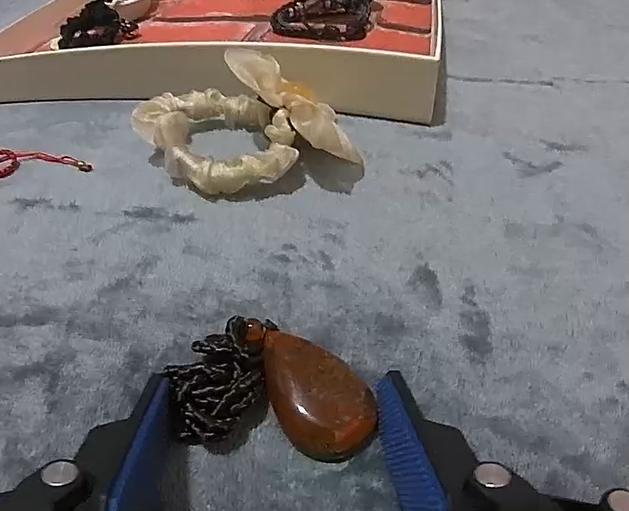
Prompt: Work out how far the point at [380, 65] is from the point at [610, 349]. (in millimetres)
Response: 149 mm

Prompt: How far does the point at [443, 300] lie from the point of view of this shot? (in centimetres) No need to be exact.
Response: 15 cm

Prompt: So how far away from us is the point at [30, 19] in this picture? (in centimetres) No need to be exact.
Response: 32 cm

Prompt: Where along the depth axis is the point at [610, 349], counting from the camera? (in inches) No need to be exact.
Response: 5 in

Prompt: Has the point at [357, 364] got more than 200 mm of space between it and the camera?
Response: no

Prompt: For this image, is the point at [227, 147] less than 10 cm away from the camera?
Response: no

